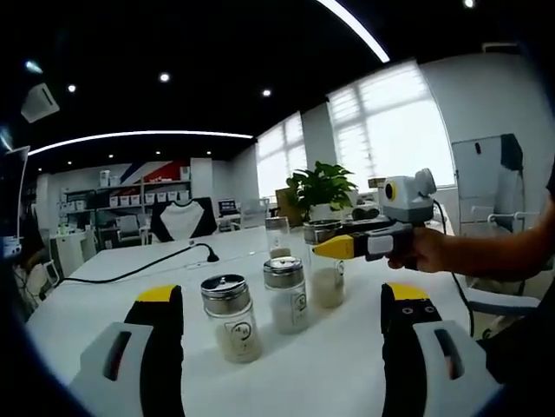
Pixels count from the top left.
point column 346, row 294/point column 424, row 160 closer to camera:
Point column 346, row 294.
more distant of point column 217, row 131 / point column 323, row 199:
Point column 217, row 131.
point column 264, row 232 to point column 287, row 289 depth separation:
0.87 meters.
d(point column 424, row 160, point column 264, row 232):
2.02 meters.
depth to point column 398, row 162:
1.94 meters.
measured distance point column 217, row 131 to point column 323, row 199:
3.43 meters.
